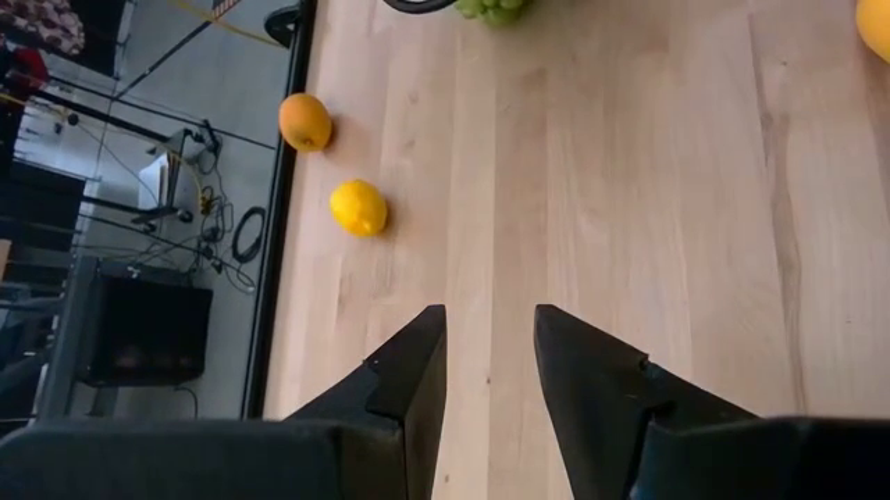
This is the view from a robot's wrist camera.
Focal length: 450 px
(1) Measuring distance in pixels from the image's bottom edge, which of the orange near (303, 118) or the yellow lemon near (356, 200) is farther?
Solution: The orange.
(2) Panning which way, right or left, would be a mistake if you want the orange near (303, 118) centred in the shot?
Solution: Right.
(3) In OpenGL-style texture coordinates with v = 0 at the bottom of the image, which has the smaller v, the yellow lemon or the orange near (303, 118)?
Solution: The yellow lemon.
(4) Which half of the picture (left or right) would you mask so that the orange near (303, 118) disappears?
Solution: Left.
